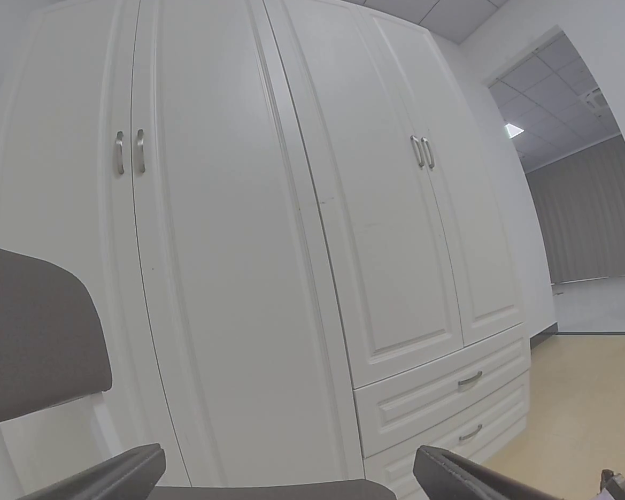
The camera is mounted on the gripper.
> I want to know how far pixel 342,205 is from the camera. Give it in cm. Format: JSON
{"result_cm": 68.8}
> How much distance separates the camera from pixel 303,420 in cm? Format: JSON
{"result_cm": 52.2}
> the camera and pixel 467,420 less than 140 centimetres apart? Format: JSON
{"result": true}
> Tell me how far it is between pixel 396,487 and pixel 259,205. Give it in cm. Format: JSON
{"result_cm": 80.6}
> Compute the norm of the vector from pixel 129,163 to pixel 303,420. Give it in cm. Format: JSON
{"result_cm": 67.6}
